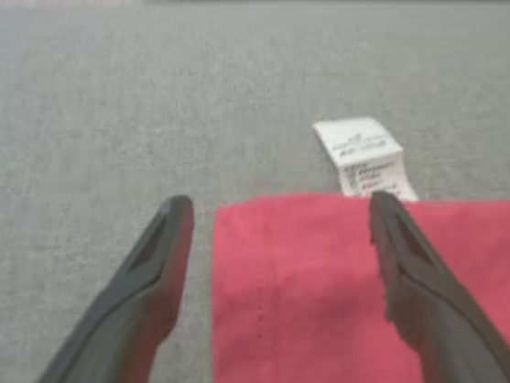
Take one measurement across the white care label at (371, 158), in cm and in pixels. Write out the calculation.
Actual span ≈ 2.6 cm
Edge pixels: (339, 173), (400, 145)
Apparent span = √((400 - 339)² + (173 - 145)²) = 67 px
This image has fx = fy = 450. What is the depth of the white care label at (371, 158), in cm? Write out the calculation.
Depth = focal length · actual span / apparent span = 450 · 2.6 / 67 = 17.5 cm
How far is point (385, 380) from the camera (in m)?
0.119
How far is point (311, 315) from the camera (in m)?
0.127
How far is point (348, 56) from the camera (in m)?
0.226
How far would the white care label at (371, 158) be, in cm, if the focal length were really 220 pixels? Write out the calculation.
Depth = focal length · actual span / apparent span = 220 · 2.6 / 67 = 8.5 cm
